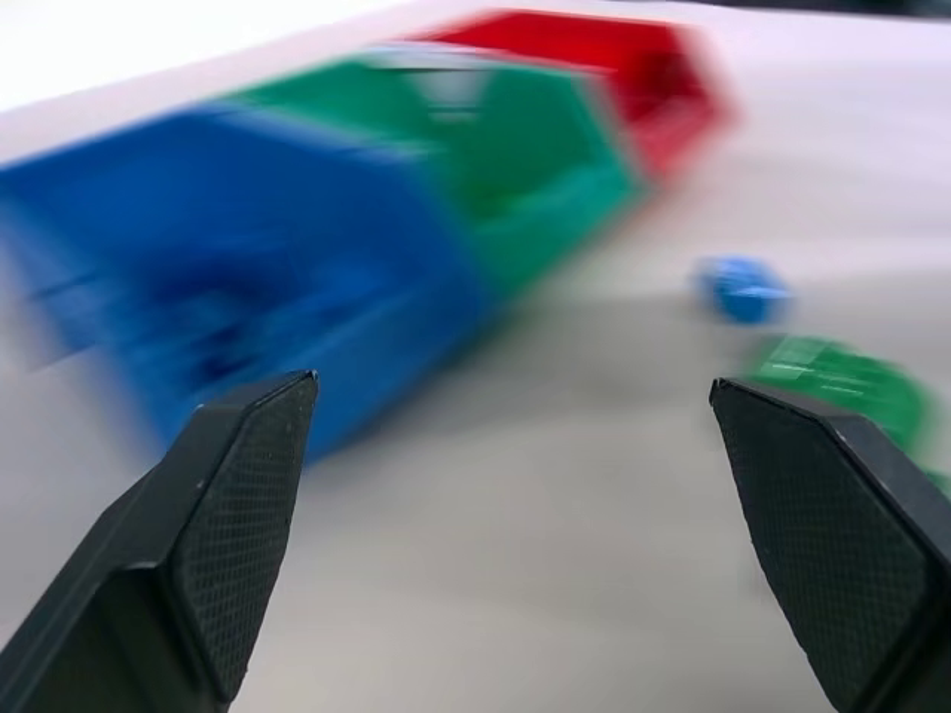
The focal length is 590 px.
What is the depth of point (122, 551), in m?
0.057
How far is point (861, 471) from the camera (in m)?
0.066
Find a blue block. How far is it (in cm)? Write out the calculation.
Pixel: (740, 288)
Edge pixels: (713, 260), (773, 320)
Apparent span = sqrt((773 - 713)^2 + (320 - 260)^2) = 85 px
Real span: about 3.9 cm
Distance = focal length * real span / apparent span = 590 * 3.9 / 85 = 27.1 cm
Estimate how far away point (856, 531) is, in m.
0.065
